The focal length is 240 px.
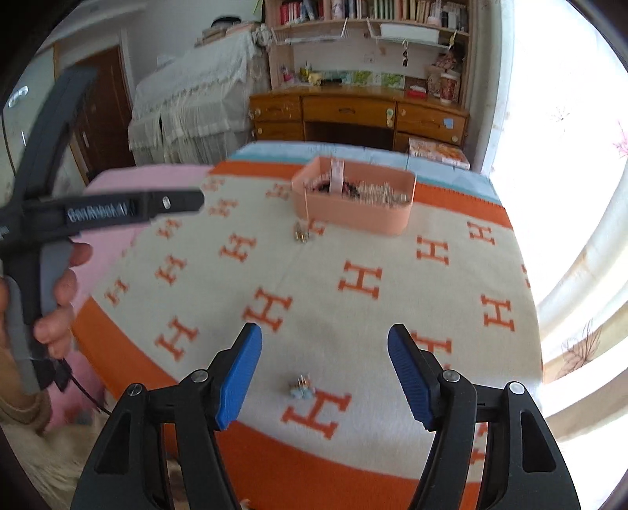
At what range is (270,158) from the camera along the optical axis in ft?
2.069

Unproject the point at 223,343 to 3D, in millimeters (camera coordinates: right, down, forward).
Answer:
(-117, 96, 270)

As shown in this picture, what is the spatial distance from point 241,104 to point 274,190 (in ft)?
4.931

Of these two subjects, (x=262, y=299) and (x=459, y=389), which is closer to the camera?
(x=459, y=389)

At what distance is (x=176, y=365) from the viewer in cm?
24.8

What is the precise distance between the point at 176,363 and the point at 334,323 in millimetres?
210

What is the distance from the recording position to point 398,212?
348 mm

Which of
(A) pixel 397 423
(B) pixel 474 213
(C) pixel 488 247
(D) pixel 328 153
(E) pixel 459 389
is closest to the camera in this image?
(E) pixel 459 389

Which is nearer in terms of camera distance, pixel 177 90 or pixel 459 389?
pixel 459 389

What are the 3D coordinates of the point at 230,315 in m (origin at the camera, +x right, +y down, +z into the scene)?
(-0.116, 0.065, 0.297)

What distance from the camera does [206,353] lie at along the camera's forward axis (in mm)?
261

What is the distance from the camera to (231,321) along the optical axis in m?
0.291

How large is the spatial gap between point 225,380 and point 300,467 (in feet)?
0.605

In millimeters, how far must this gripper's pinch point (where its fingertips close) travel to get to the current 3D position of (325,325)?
155

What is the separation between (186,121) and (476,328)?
229.2 centimetres

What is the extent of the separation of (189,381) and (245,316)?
0.762 feet

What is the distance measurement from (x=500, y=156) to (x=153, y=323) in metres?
1.060

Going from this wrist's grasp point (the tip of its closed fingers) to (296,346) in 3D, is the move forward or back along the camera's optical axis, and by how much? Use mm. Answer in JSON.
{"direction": "forward", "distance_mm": 134}

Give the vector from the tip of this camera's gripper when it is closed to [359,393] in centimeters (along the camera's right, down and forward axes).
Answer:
(4.0, 9.6, 9.3)

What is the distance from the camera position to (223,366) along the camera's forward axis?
0.079 metres

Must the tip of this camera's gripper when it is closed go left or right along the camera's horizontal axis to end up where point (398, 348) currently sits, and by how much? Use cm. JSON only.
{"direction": "right", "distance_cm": 3.4}

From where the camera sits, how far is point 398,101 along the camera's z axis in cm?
103.2

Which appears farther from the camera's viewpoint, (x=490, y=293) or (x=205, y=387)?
(x=490, y=293)

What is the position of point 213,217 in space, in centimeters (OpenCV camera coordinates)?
(-21.4, -9.7, 44.9)

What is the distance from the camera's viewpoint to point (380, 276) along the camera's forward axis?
32.4 cm

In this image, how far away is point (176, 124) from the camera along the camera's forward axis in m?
1.615

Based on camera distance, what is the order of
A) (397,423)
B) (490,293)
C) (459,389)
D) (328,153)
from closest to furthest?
1. (459,389)
2. (397,423)
3. (490,293)
4. (328,153)
